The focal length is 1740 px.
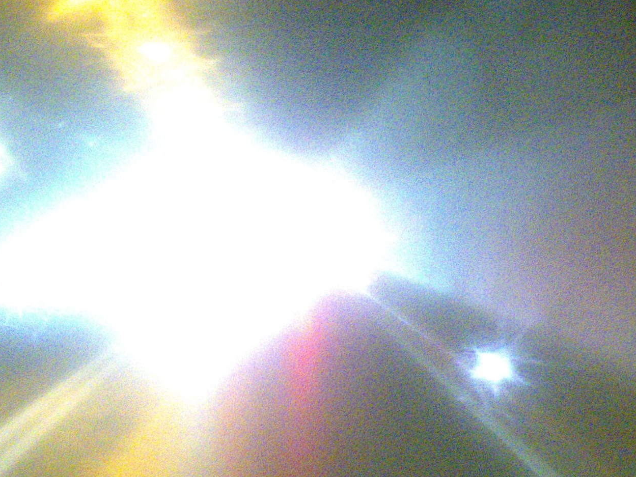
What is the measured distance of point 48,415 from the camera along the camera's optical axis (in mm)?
14350

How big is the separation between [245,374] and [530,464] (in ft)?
72.1

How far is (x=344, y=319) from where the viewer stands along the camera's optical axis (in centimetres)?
3346

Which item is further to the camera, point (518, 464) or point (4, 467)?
point (518, 464)

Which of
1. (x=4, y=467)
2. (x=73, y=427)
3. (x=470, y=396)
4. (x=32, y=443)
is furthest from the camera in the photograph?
(x=470, y=396)

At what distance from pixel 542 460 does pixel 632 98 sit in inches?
227

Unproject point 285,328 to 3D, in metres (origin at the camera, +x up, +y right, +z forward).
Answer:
(-1.70, -0.61, 33.41)

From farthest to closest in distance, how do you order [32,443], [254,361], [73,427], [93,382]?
[254,361] → [93,382] → [73,427] → [32,443]

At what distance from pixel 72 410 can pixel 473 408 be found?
11.4ft

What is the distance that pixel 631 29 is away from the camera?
1610 cm

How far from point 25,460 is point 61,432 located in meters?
1.65

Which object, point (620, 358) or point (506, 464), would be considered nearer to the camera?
point (506, 464)

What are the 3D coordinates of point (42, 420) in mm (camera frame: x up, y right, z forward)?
(-1465, -2235, 14084)

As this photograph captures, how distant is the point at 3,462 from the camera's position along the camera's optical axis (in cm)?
1154

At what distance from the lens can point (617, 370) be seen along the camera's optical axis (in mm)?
16451

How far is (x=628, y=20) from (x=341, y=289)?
18623 mm

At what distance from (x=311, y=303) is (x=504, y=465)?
2218 centimetres

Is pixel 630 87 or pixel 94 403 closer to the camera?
pixel 94 403

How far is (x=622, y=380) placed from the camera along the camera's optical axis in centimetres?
1556

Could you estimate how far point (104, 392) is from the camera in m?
16.4

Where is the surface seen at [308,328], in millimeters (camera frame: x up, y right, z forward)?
(-1703, -189, 33397)

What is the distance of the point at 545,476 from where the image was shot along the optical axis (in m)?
11.0

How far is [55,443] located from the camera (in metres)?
12.6
